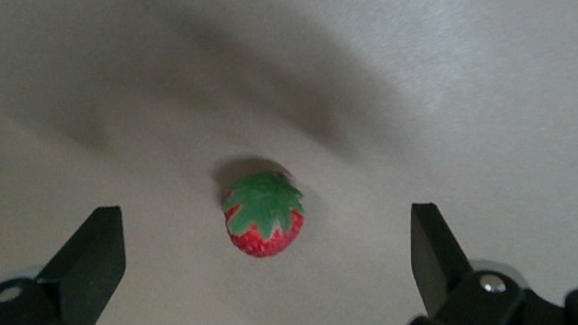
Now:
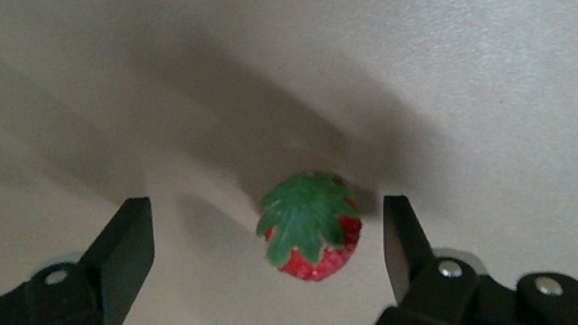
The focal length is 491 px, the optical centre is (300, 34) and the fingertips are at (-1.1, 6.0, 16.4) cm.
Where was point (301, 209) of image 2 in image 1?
[256, 199]
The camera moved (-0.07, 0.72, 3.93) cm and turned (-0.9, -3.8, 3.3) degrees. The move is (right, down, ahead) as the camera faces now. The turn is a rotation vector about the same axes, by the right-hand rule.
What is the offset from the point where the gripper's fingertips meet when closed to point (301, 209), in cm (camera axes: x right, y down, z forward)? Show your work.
Same point in image 1: (256, 199)
Lens distortion: small
Corrected for the turn = (256, 199) rotated by (0.9, 3.8, -3.3) degrees = (298, 191)
Disparity in y = 191 − 209 = -18 px
Pixels from centre = 191 − 34 = 157 px
Depth = (focal length × move down − pixels from centre × move ahead) ÷ disparity = (491 × 0.72 − 157 × 3.93) ÷ (-18) = (353.52 − 617.01) ÷ (-18) = -263.49 ÷ (-18) = 14.6 cm
Right of the camera = (x − centre x) × depth ÷ focal length = (301 − 300) × 14.6 ÷ 491 = 0.0 cm
Down from the camera = (y − centre y) × depth ÷ focal length = (209 − 34) × 14.6 ÷ 491 = 5.2 cm
Offset = (right, down, depth) − fingertips = (0.0, 5.2, 14.6) − (-1.1, 6.0, 16.4) = (1.1, -0.8, -1.8) cm
Between the fingers? yes
